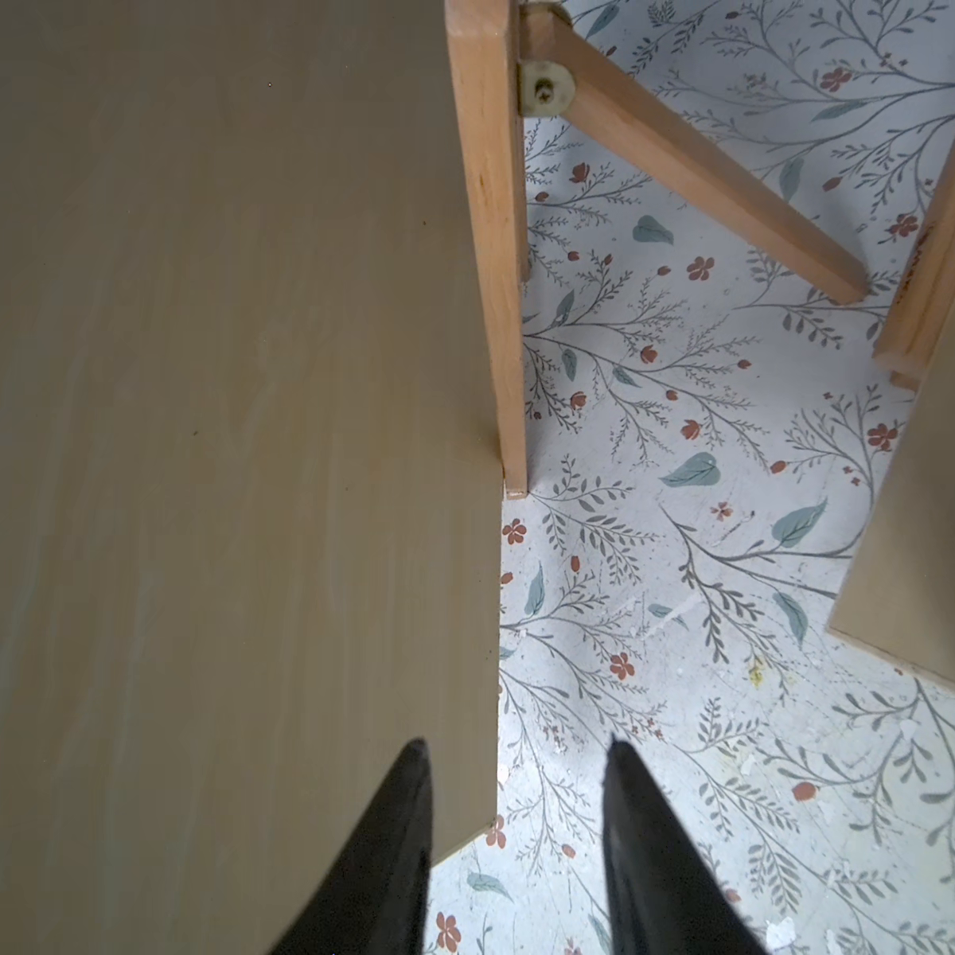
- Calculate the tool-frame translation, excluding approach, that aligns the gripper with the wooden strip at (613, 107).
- Move the gripper 26 millimetres to the right and 107 millimetres up.
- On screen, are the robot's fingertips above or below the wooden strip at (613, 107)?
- The robot's fingertips appear below the wooden strip at (613, 107) in the photo.
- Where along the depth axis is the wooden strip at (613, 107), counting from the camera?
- 166 millimetres or so.
